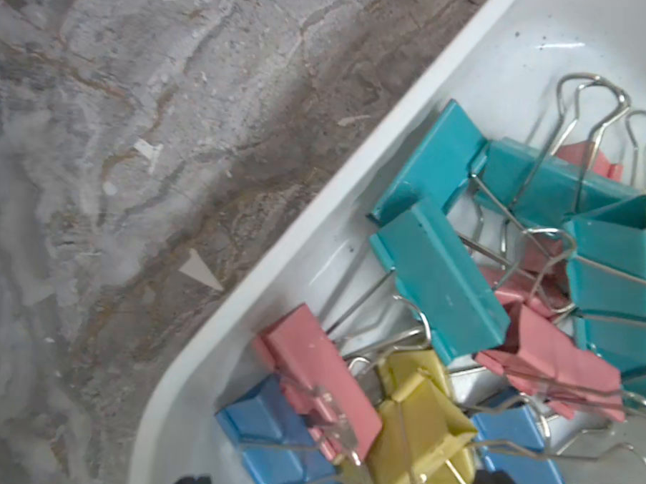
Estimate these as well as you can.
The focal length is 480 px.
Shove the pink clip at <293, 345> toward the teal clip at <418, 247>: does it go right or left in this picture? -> right
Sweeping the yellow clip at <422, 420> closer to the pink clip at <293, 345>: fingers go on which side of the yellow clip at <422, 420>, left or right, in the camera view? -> right
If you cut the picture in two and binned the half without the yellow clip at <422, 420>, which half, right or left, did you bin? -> left
